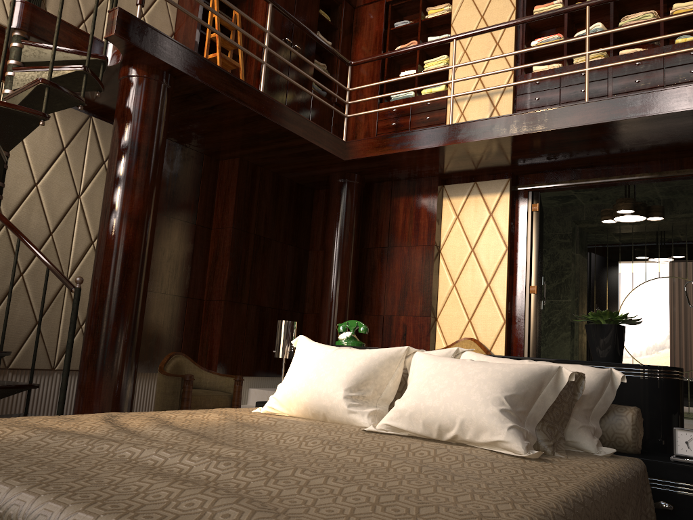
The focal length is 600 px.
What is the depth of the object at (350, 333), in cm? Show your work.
Edge pixels: (337, 330), (368, 330)
Real size ≈ 15.6 cm
Size in pixels = 368 − 337 = 31 px
Distance from the camera = focal length × real size / size in pixels = 600 × 15.6 / 31 = 301.9 cm
